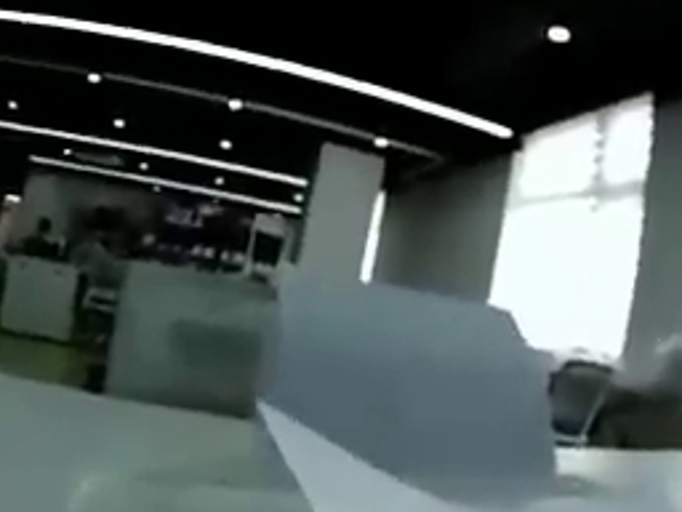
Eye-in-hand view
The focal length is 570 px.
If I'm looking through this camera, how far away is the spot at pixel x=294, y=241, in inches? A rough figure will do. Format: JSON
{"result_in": 229}
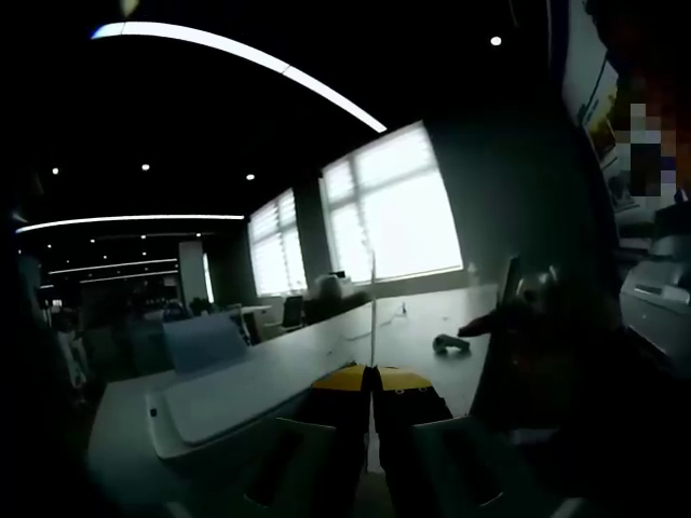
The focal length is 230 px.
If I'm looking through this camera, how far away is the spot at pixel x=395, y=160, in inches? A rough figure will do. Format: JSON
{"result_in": 102}
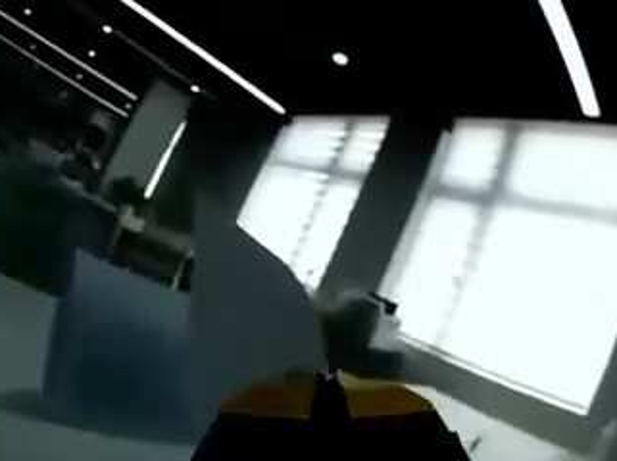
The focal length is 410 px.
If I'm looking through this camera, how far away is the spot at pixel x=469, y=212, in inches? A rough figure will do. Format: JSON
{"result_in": 110}
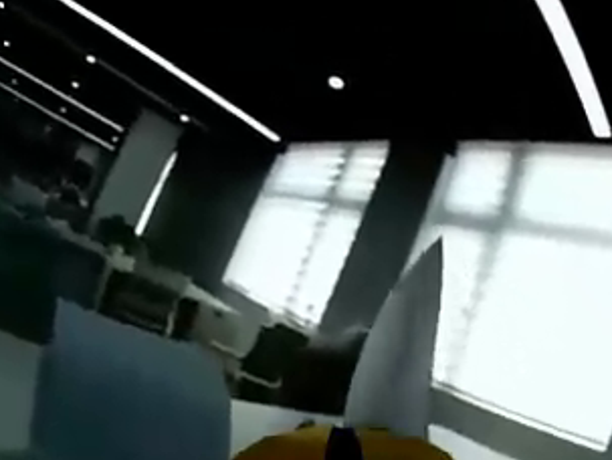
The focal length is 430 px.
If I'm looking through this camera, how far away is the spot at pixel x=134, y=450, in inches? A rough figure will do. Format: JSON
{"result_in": 14}
